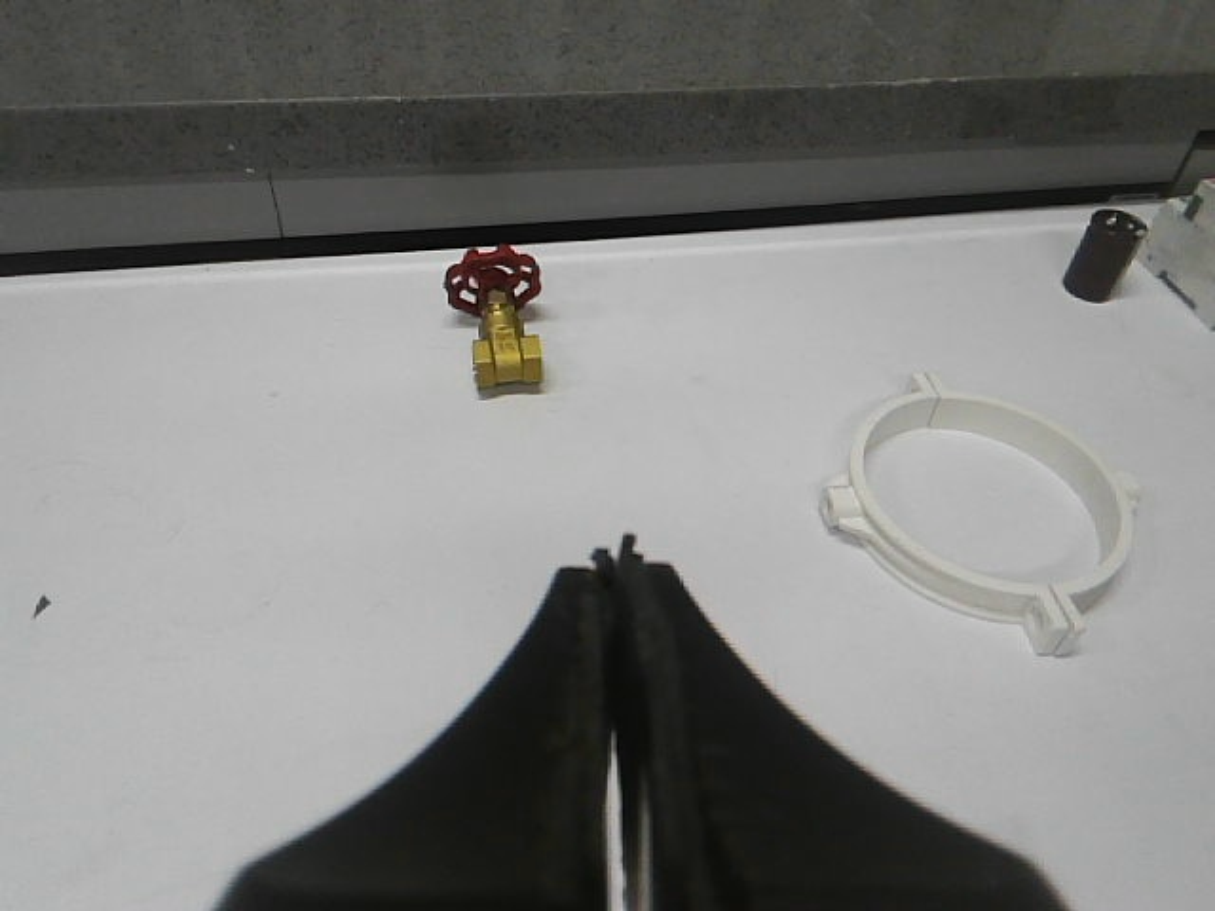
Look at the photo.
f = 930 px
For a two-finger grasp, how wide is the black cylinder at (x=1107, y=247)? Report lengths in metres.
0.029 metres
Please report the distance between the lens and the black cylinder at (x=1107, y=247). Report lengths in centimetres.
52.9 centimetres
